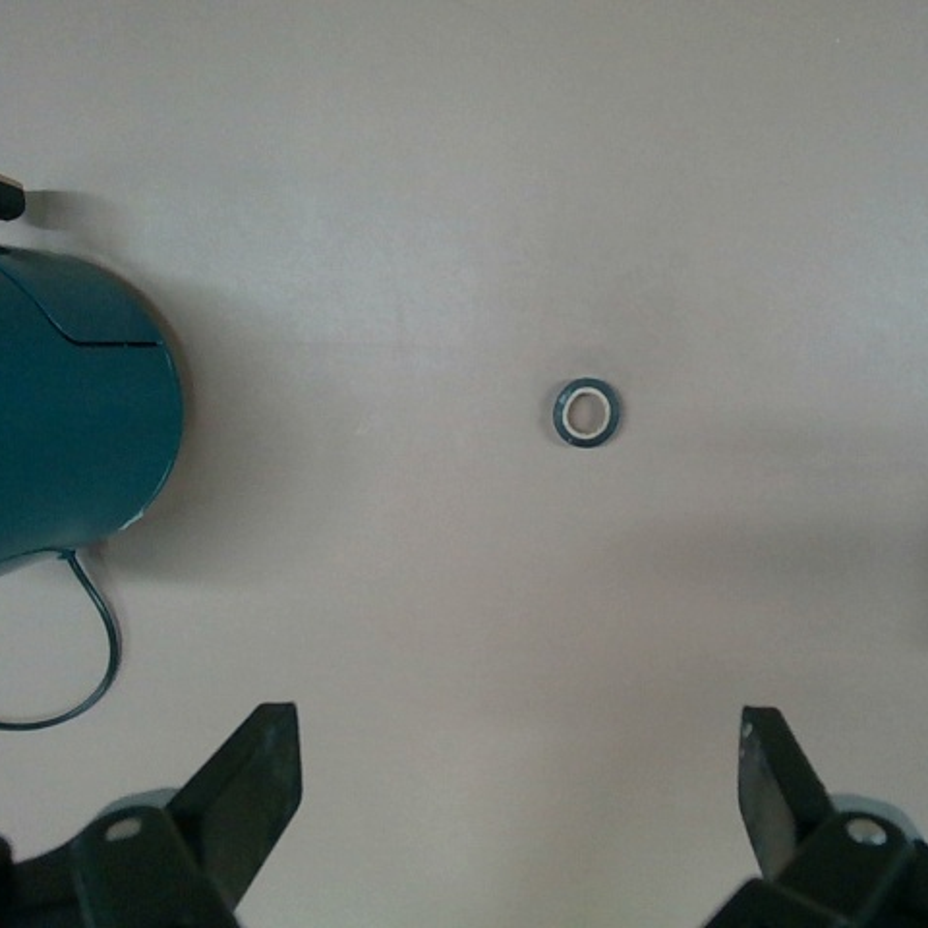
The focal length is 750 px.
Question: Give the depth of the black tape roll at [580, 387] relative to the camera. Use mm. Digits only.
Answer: 586

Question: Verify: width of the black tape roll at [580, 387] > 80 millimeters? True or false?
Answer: false

